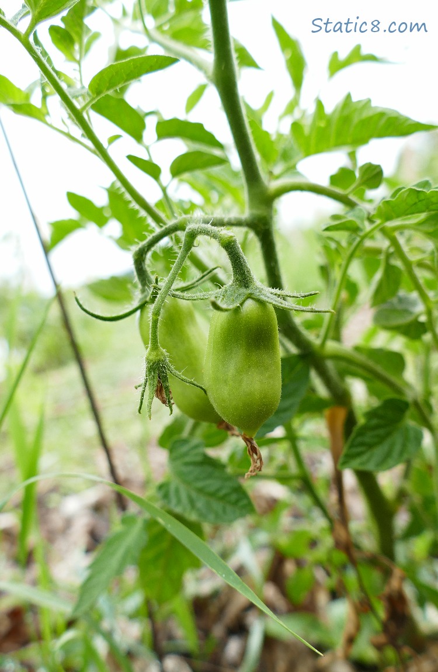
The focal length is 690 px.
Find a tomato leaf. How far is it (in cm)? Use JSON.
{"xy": [111, 561], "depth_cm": 29.1}
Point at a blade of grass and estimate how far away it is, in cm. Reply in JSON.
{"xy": [30, 489], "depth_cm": 37.2}
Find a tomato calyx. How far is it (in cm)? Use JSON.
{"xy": [160, 380], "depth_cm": 22.0}
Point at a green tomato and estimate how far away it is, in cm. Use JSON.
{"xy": [244, 365], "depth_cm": 21.7}
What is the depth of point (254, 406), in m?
0.217
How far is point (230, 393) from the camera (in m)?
0.217
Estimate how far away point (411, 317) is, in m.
0.298
